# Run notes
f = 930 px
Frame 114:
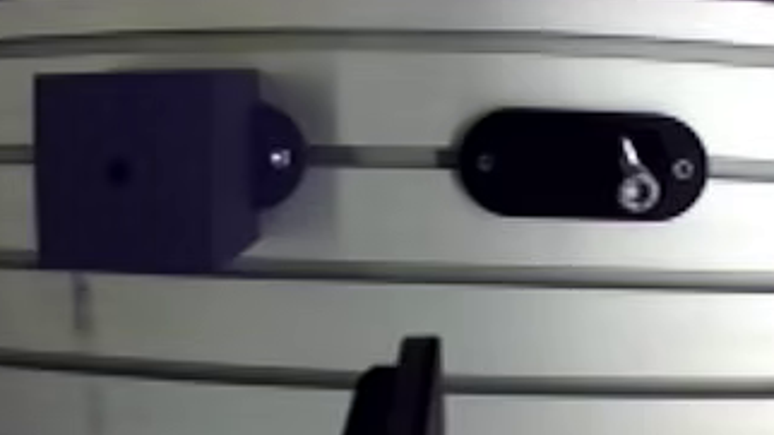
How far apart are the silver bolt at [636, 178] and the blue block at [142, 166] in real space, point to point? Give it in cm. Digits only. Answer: 19.5
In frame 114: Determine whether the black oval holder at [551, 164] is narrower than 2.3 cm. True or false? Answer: false
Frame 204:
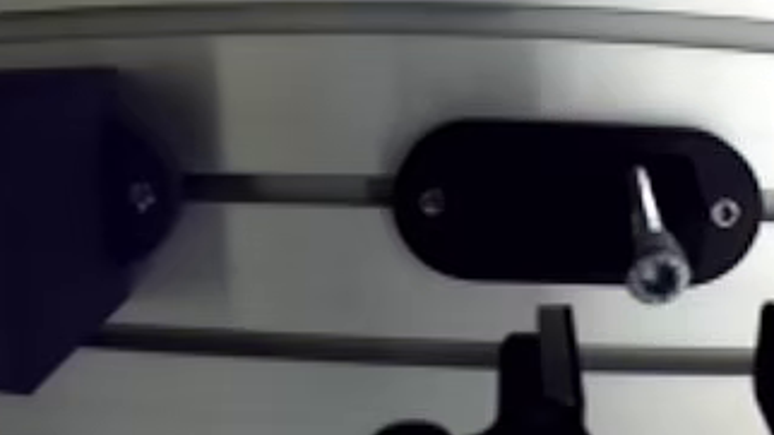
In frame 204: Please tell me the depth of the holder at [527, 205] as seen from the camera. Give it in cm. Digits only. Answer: 25.5
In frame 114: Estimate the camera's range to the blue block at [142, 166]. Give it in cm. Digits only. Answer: 31.9
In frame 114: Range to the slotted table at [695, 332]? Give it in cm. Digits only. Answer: 40.6
